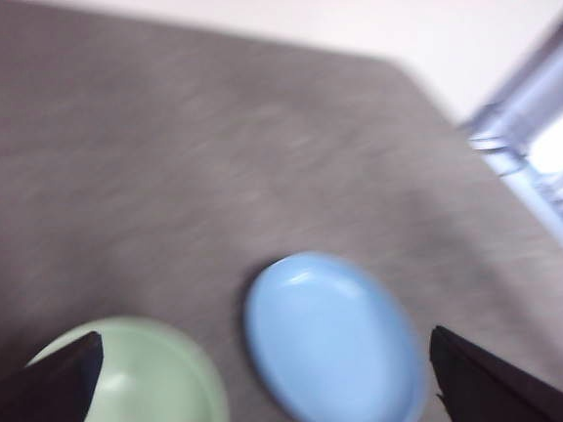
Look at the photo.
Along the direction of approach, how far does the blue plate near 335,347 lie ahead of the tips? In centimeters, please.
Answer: 29.5 cm
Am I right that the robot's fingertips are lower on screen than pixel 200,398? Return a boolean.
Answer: False
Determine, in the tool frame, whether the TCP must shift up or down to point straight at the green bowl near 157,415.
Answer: Down
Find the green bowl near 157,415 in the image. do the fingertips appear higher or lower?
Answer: Higher
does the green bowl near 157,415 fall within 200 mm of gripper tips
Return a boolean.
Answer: False
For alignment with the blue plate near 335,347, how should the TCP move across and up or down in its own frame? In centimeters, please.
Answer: Right 7.0 cm, down 20.6 cm
